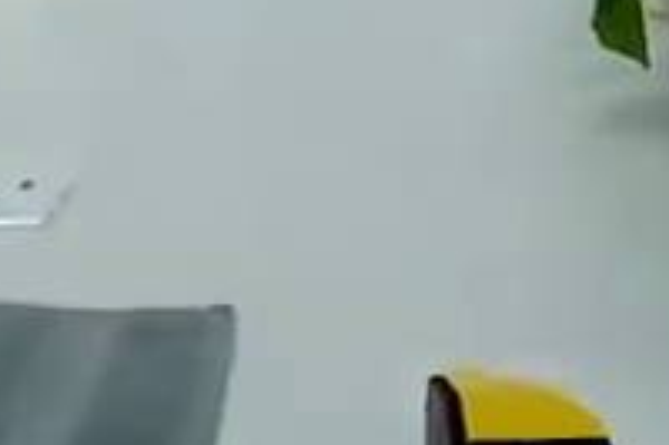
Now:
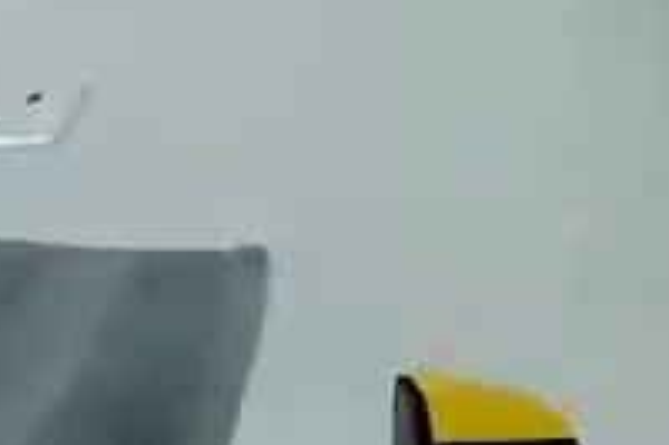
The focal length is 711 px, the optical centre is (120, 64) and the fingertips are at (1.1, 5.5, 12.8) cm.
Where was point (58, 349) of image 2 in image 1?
[66, 396]
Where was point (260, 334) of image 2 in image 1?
[230, 380]
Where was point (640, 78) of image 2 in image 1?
[531, 166]
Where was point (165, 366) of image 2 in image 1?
[156, 406]
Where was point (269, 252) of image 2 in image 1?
[235, 310]
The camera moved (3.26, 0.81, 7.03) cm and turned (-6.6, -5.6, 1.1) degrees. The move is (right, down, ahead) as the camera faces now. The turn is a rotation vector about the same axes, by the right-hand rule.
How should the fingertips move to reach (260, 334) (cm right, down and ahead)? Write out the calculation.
Match in image 1: (230, 380)
Lens distortion: too large to triangulate
Depth ≈ 22.4 cm
Right of the camera ≈ 4.7 cm
Down from the camera ≈ 9.1 cm
From the fingertips = (right, down, depth) - fingertips = (4.7, 9.1, 22.4) - (1.1, 5.5, 12.8) = (3.6, 3.6, 9.6) cm
If I closed now, would that point be between the fingertips? no
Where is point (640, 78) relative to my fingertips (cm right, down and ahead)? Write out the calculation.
Match in image 1: (531, 166)
Lens distortion: too large to triangulate
Depth ≈ 24.7 cm
Right of the camera ≈ 22.5 cm
Down from the camera ≈ 0.6 cm
From the fingertips = (right, down, depth) - fingertips = (22.5, 0.6, 24.7) - (1.1, 5.5, 12.8) = (21.4, -4.9, 11.9) cm
If I closed now, would that point be between the fingertips? no
